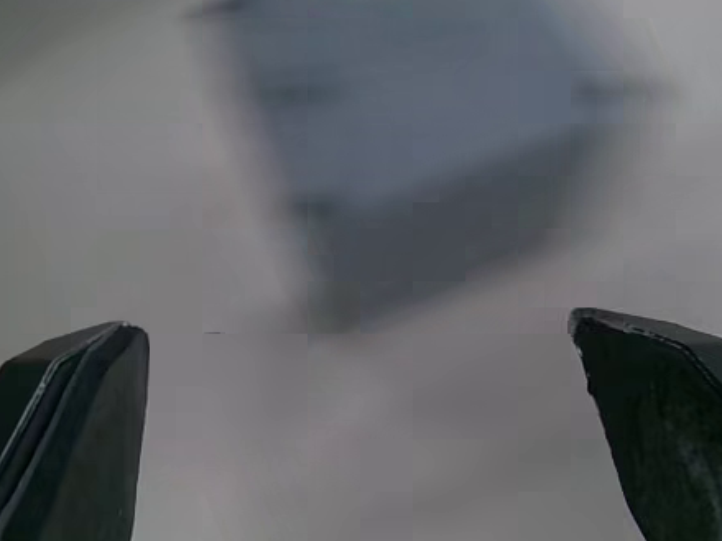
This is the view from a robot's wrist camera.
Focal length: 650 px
Is pixel <579, 112> more in the foreground than pixel <657, 374>? True or false?
False

Is pixel <657, 507> nearer the camera than pixel <420, 158>, or is it the reverse? Answer in a sentence.
I'd say pixel <657, 507>.

pixel <336, 334> or pixel <107, 520> nearer to camera
Answer in a sentence.
The nearer one is pixel <107, 520>.

Tell me how far into the scene pixel <645, 510> sits, measured from the camera. Tell me briefly.
8 centimeters or so.

